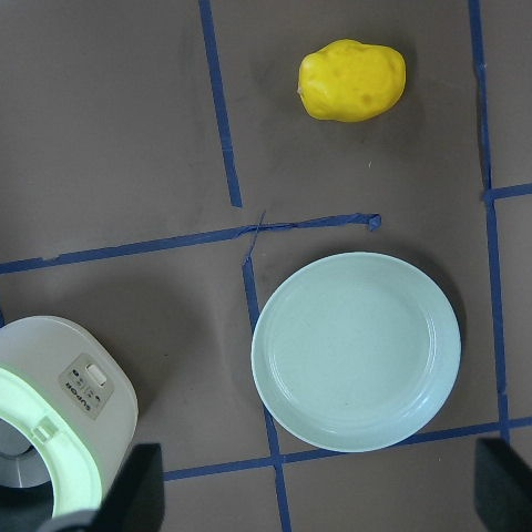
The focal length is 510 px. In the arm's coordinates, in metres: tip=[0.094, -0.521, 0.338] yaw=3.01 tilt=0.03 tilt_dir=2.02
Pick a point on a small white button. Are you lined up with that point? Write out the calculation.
Small white button: pixel (95, 374)
Going straight down, the gripper lands at: (285, 287)
Offset right in the image ≈ -0.159 m
Offset up in the image ≈ -0.060 m
Image right, in the arm's axes = (cos(yaw), sin(yaw)) = (cos(3.01), sin(3.01)) = (-0.991, 0.131)
Image up, in the arm's axes = (-sin(yaw), cos(yaw)) = (-0.131, -0.991)
Move = offset right × image right + offset up × image up = -0.159 × (-0.991, 0.131) + (-0.060) × (-0.131, -0.991) = (0.165, 0.039) m
New position = tip + move = (0.094, -0.521) + (0.165, 0.039) = (0.259, -0.482) m
Length of the move = √(0.165² + 0.039²) = 0.170 m
Lined up (within 0.02 m)? 0.170 ≥ 0.02, so no
